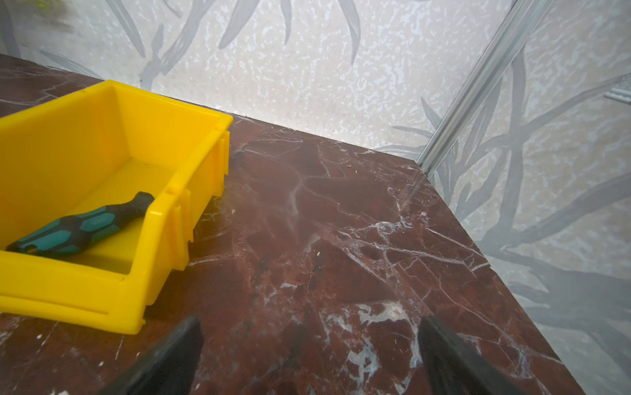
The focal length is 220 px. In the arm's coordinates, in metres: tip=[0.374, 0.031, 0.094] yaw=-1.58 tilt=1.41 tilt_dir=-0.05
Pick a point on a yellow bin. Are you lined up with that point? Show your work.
Yellow bin: at (110, 142)
Where the gripper would land if lowered vertically: (279, 391)
Offset right in the picture: about -0.195 m
Offset up in the picture: about 0.160 m
Picture right, in the arm's axes = (cos(yaw), sin(yaw)) = (cos(-1.58), sin(-1.58)) = (-0.009, -1.000)
Picture up, in the arm's axes = (-sin(yaw), cos(yaw)) = (1.000, -0.009)
Move = offset right * picture right + offset up * picture up = -0.195 * (-0.009, -1.000) + 0.160 * (1.000, -0.009) = (0.162, 0.194) m
Target = tip + move = (0.374, 0.031) + (0.162, 0.194) = (0.536, 0.225) m
Distance to move = sqrt(0.162^2 + 0.194^2) = 0.253 m
Lined up (within 0.02 m)? 0.253 >= 0.02, so no
